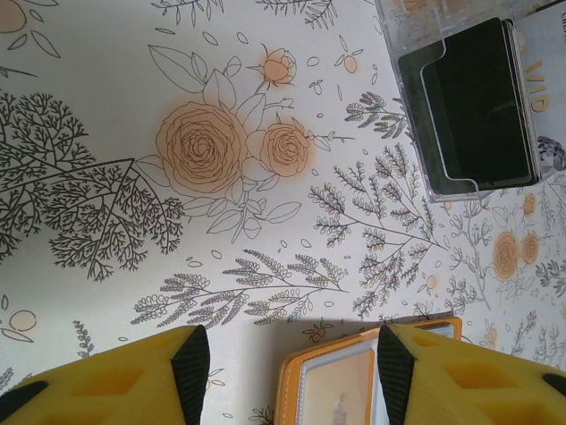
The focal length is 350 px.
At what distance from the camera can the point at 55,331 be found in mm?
125

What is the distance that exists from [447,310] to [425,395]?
0.671ft

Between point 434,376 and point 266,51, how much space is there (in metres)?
0.152

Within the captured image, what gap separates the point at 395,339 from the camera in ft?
0.257

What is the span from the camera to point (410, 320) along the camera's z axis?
223 millimetres

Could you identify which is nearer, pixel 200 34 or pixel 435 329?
pixel 200 34

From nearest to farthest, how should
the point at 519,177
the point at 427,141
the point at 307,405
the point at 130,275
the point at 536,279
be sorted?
the point at 130,275
the point at 307,405
the point at 519,177
the point at 427,141
the point at 536,279

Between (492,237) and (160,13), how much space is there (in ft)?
0.884

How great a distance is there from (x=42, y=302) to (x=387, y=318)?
6.97 inches

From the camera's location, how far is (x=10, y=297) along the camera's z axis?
11.8 centimetres

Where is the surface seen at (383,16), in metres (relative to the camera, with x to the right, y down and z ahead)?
(0.059, -0.116, 0.204)

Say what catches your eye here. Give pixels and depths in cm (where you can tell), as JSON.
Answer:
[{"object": "clear box", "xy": [418, 132]}, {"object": "black card", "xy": [480, 100], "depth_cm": 18.8}, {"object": "card holder", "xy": [328, 392], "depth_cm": 17.6}]

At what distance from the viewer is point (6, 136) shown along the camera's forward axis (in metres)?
0.116

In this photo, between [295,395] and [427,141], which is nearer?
[295,395]

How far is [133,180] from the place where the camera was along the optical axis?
137 mm

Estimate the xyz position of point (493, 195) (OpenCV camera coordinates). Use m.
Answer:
(0.164, -0.013, 0.269)

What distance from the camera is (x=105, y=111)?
0.430ft

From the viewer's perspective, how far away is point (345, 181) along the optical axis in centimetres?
19.2
